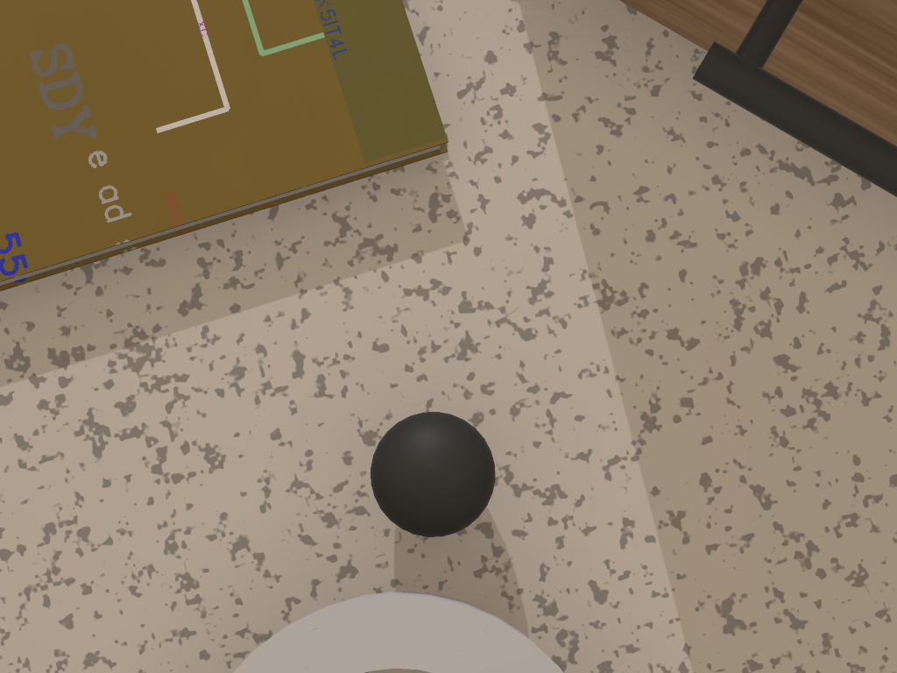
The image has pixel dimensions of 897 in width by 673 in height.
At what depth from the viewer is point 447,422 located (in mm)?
483

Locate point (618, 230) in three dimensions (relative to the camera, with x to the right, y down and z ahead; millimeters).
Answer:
(51, -32, 519)

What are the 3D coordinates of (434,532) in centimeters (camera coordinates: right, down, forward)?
(-0.4, 5.5, 48.3)

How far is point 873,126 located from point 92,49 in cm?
23.2

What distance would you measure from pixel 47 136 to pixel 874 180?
240mm

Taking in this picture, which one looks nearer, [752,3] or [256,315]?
[752,3]

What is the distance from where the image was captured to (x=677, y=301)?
516 mm

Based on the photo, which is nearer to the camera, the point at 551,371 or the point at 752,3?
the point at 752,3

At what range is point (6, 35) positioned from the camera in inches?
20.19

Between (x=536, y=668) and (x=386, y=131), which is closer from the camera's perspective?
(x=536, y=668)

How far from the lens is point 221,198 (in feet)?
1.663

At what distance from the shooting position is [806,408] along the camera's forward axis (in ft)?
1.681

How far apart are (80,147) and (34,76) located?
1.02 inches

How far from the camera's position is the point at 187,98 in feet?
1.675

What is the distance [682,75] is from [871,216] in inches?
2.81

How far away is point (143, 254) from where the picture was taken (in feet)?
1.698

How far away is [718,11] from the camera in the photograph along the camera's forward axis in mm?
485
